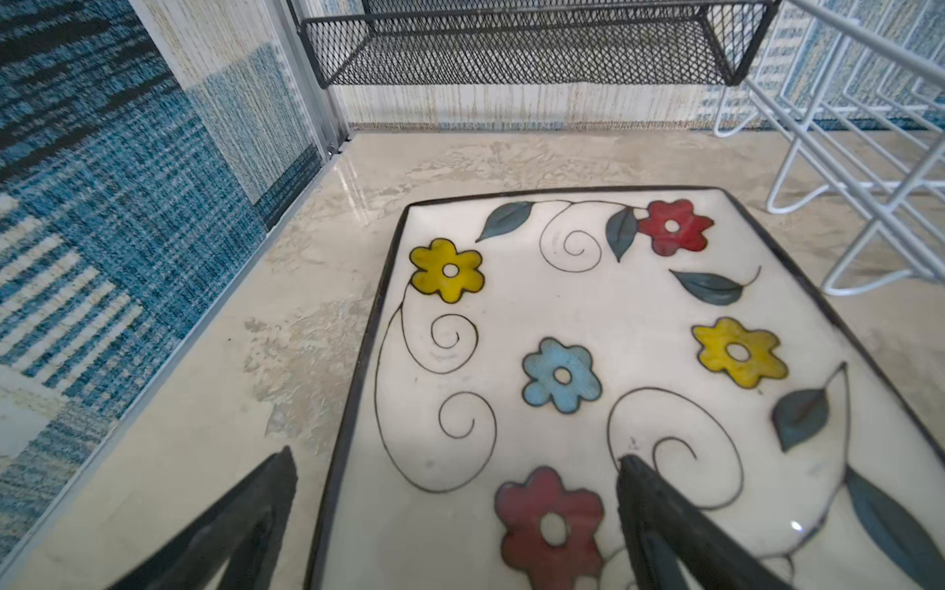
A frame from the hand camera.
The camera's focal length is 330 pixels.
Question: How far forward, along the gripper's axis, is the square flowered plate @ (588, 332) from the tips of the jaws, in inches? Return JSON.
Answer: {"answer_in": 3}

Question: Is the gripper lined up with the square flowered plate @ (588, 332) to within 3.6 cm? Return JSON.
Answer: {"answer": false}

